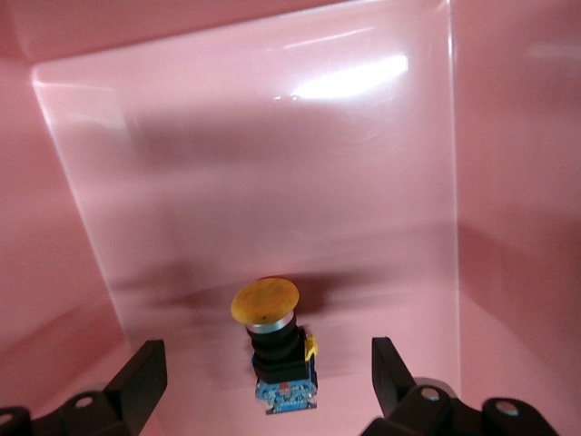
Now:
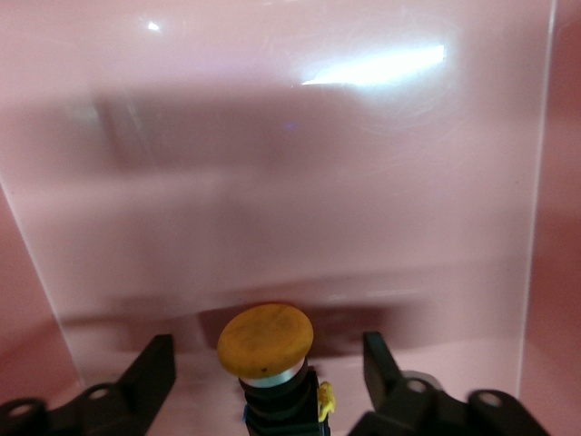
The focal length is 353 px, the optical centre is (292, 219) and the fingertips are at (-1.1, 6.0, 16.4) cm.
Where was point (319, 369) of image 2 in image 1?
[306, 328]
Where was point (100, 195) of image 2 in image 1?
[136, 189]
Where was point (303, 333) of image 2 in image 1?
[292, 295]
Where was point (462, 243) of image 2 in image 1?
[409, 217]
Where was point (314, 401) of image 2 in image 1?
[302, 348]
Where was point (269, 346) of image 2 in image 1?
[268, 303]
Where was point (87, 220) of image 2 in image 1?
[127, 207]
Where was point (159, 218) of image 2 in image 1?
[179, 205]
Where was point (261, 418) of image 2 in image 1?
[263, 358]
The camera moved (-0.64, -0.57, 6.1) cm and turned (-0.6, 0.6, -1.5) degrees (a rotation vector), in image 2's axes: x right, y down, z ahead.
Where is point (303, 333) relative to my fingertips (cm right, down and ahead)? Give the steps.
Match in image 1: (292, 295)
Lens distortion: small
Without the rotation = (292, 295) rotated by (0.6, -0.6, 1.5) degrees = (286, 291)
Disparity in y = 291 − 333 = -42 px
Pixels from centre = 291 − 219 = 72 px
Depth = (focal length × move down − pixels from centre × move ahead) / disparity = (353 × (-0.57) − 72 × 6.1) / (-42) = (-201.21 − 439.2) / (-42) = -640.41 / (-42) = 15.2 cm
Right of the camera = (x − centre x) × depth / focal length = (303 − 292) × 15.2 / 353 = 0.5 cm
Down from the camera = (y − centre y) × depth / focal length = (333 − 219) × 15.2 / 353 = 4.9 cm
From the fingertips = (right, down, depth) − fingertips = (0.5, 4.9, 15.2) − (-1.1, 6.0, 16.4) = (1.6, -1.1, -1.2) cm
Between the fingers? maybe
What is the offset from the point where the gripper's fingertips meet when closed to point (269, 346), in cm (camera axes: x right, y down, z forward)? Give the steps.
Match in image 1: (268, 303)
Lens distortion: small
Without the rotation = (268, 303) rotated by (0.6, -0.6, 1.5) degrees = (262, 298)
Disparity in y = 298 − 346 = -48 px
Pixels from centre = 298 − 219 = 79 px
Depth = (focal length × move down − pixels from centre × move ahead) / disparity = (353 × (-0.57) − 79 × 6.1) / (-48) = (-201.21 − 481.9) / (-48) = -683.11 / (-48) = 14.2 cm
Right of the camera = (x − centre x) × depth / focal length = (269 − 292) × 14.2 / 353 = -0.9 cm
Down from the camera = (y − centre y) × depth / focal length = (346 − 219) × 14.2 / 353 = 5.1 cm
From the fingertips = (right, down, depth) − fingertips = (-0.9, 5.1, 14.2) − (-1.1, 6.0, 16.4) = (0.2, -0.9, -2.2) cm
Between the fingers? maybe
